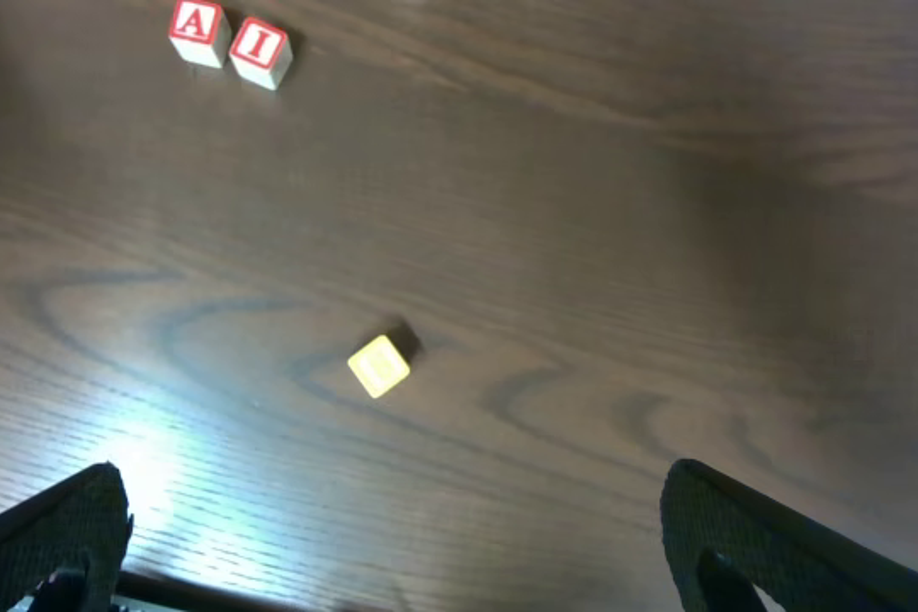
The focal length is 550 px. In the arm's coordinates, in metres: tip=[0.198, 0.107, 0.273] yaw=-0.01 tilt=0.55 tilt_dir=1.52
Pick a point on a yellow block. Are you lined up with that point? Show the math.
Yellow block: pixel (378, 364)
Where the gripper would land: (376, 402)
Gap right in the image ≈ 0.001 m
Gap up in the image ≈ 0.026 m
Image right, in the arm's axes = (cos(yaw), sin(yaw)) = (cos(-0.01), sin(-0.01)) = (1.000, -0.010)
Image up, in the arm's axes = (-sin(yaw), cos(yaw)) = (0.010, 1.000)
Move = gap right × image right + gap up × image up = 0.001 × (1.000, -0.010) + 0.026 × (0.010, 1.000) = (0.001, 0.026) m
New position = tip + move = (0.198, 0.107) + (0.001, 0.026) = (0.199, 0.133) m
Length of the move = √(0.001² + 0.026²) = 0.026 m
Lined up (within 0.02 m)? 0.026 ≥ 0.02, so no
